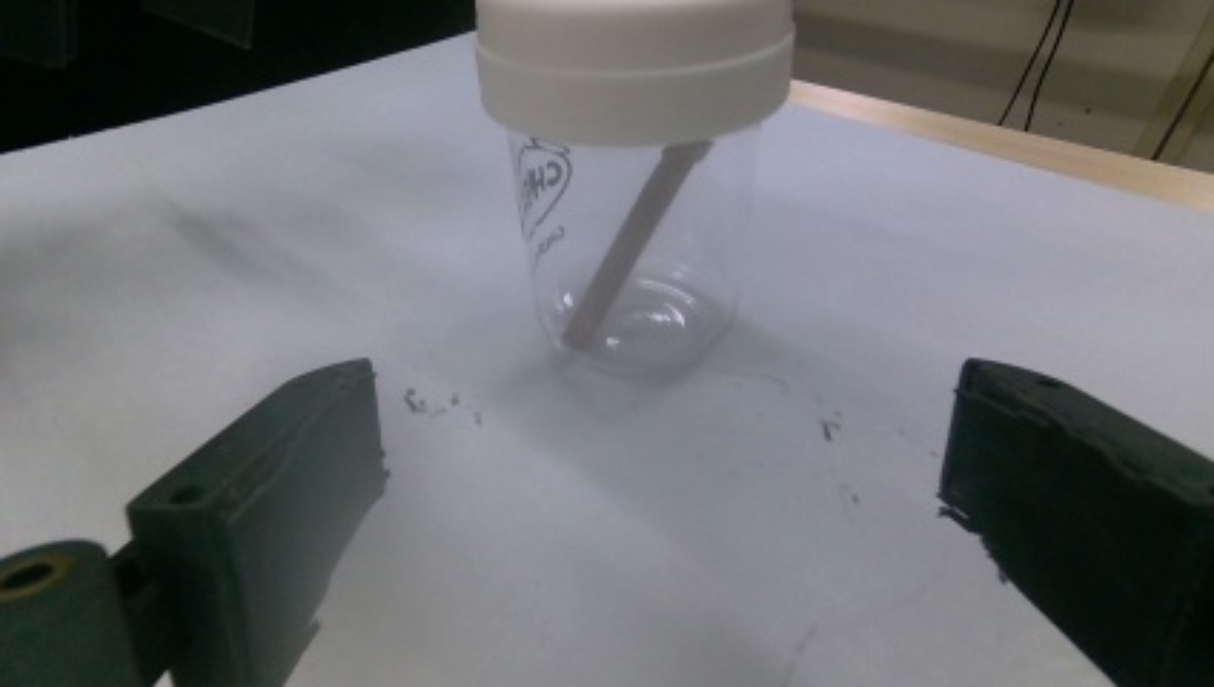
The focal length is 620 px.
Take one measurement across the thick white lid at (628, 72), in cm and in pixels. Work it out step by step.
Physical size ≈ 7.2 cm
Edge pixels: (482, 72), (788, 72)
Size in pixels = 788 − 482 = 306 px
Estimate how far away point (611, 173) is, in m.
0.15
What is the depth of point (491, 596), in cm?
15.0
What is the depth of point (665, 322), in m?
0.19
